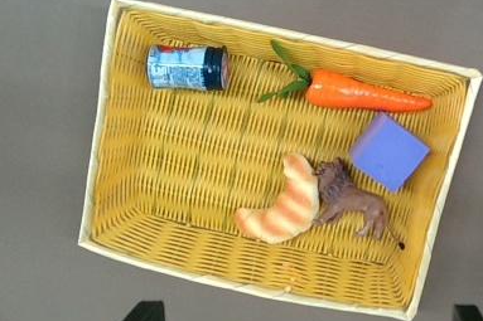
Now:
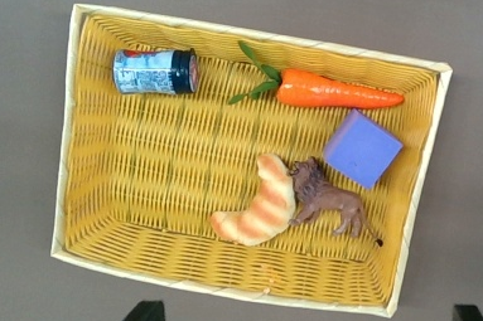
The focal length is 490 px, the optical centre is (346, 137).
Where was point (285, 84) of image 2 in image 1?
[315, 85]
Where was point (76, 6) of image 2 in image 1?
[114, 1]
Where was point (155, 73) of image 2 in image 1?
[188, 69]
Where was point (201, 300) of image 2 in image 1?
[221, 295]
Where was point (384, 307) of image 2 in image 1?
[403, 311]
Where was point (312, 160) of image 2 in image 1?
[337, 161]
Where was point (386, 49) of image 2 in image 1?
[416, 53]
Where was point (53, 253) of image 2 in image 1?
[80, 242]
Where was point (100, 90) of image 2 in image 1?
[132, 83]
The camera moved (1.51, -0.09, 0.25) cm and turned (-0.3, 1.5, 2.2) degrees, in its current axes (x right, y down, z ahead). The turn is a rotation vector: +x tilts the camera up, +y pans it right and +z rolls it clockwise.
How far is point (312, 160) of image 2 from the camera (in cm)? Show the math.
Same point in image 1: (337, 161)
Lens distortion: small
With the camera's turn undone = (337, 161) rotated by (0.3, -1.5, -2.2) degrees = (325, 159)
Shift in x = 325 − 312 = 13 px
Pixels from centre = 325 − 346 = -21 px
Depth = (focal length × move right − pixels from centre × move ahead) ÷ shift = (490 × 1.51 − (-21) × 0.25) ÷ 13 = (739.9 − (-5.25)) ÷ 13 = 745.15 ÷ 13 = 57.3 cm
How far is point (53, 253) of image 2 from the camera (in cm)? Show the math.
Same point in image 1: (80, 242)
Lens distortion: small
With the camera's turn undone = (80, 242) rotated by (0.3, -1.5, -2.2) degrees = (68, 251)
Shift in x = 68 − 53 = 15 px
Pixels from centre = 68 − 346 = -278 px
Depth = (focal length × move right − pixels from centre × move ahead) ÷ shift = (490 × 1.51 − (-278) × 0.25) ÷ 15 = (739.9 − (-69.5)) ÷ 15 = 809.4 ÷ 15 = 54.0 cm
